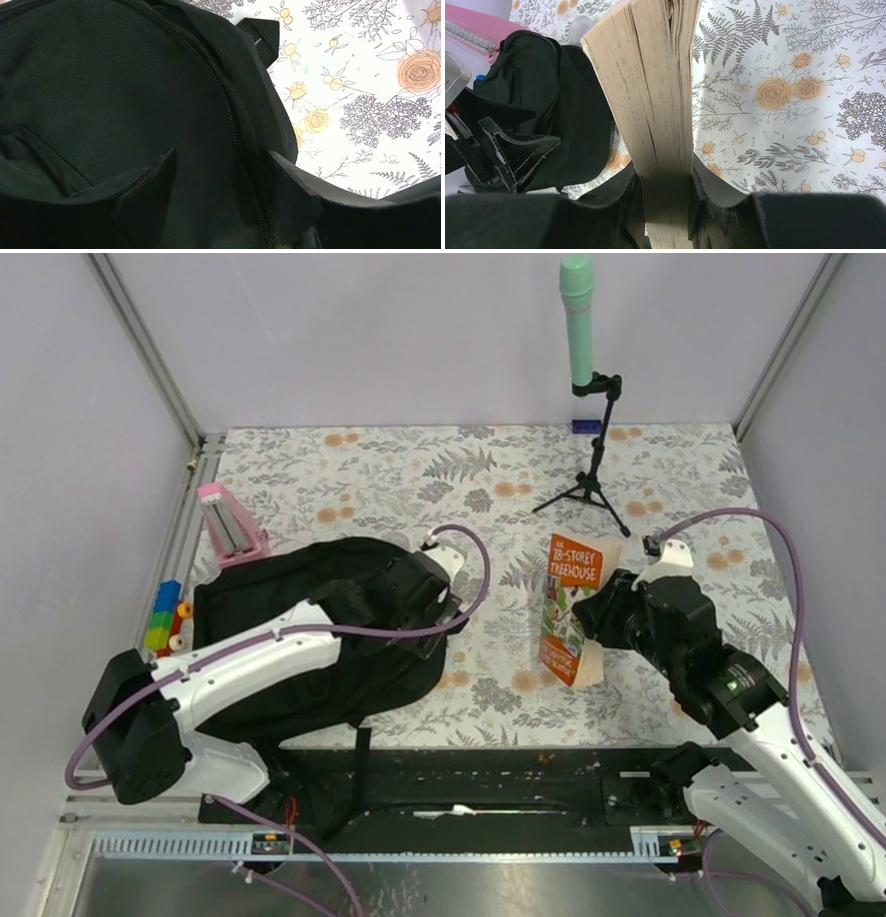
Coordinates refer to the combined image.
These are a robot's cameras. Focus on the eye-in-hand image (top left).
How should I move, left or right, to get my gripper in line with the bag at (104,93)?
left
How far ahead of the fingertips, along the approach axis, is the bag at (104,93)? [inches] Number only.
1.7
